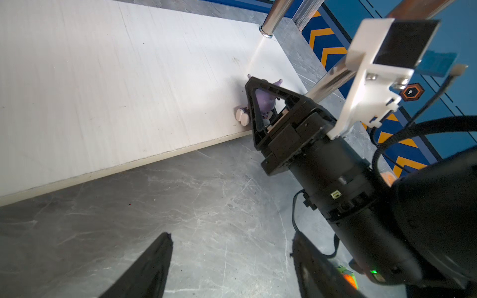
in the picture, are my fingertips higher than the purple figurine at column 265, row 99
no
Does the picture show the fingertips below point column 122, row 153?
yes
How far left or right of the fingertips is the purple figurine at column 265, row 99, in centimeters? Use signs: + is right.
4.3
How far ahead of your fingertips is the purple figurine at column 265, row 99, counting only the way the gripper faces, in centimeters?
15.7
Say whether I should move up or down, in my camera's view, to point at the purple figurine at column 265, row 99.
up
